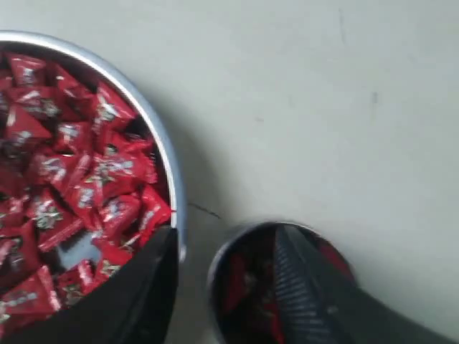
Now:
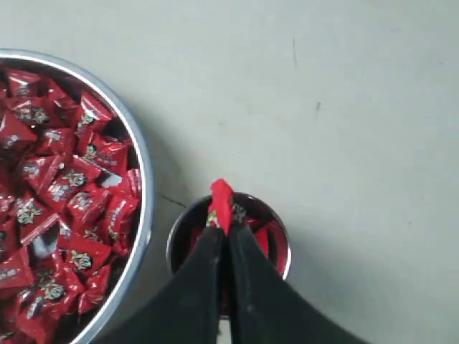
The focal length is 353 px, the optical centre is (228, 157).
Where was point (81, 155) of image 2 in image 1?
[102, 156]
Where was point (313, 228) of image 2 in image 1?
[368, 250]
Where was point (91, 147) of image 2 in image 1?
[110, 149]
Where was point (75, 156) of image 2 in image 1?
[97, 156]
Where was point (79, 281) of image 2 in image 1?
hidden
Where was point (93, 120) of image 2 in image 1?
[114, 117]
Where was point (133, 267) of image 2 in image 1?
hidden
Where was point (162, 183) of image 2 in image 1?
[191, 189]
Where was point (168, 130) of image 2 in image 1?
[200, 126]
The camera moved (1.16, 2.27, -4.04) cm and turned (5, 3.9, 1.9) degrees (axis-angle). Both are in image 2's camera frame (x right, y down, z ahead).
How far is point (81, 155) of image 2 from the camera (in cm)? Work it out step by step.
In image 1: (102, 156)
Lens distortion: small
Without the rotation = (102, 156) rotated by (-5, -3.9, -1.9) degrees = (74, 192)
Disparity in y = 192 − 155 = 37 px
Pixels from centre = 192 − 157 = 35 px
Depth = (focal length × move down − pixels from centre × move ahead) ÷ disparity = (353 × 2.27 − 35 × (-4.04)) ÷ 37 = (801.31 − (-141.4)) ÷ 37 = 942.71 ÷ 37 = 25.5 cm
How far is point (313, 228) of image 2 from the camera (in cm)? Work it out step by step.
In image 1: (368, 250)
Lens distortion: small
Without the rotation = (368, 250) rotated by (-5, -3.9, -1.9) degrees = (348, 277)
Disparity in y = 277 − 228 = 49 px
Pixels from centre = 277 − 157 = 120 px
Depth = (focal length × move down − pixels from centre × move ahead) ÷ disparity = (353 × 2.27 − 120 × (-4.04)) ÷ 49 = (801.31 − (-484.8)) ÷ 49 = 1286.11 ÷ 49 = 26.2 cm
